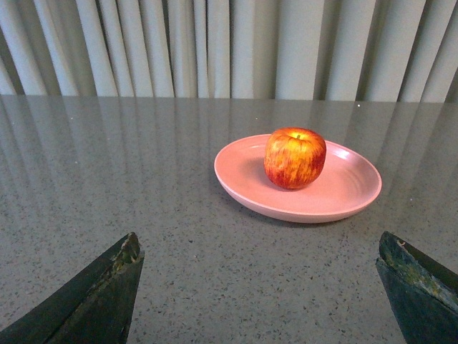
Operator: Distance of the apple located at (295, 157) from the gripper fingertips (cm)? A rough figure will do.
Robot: 21 centimetres
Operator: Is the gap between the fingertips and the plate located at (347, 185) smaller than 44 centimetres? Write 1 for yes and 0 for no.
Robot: 1
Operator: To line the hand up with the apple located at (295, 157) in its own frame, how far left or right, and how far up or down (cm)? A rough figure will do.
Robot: 6 centimetres to the right, 6 centimetres down
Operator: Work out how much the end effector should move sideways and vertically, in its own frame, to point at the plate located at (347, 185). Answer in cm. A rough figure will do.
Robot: 14 centimetres to the right, 12 centimetres down
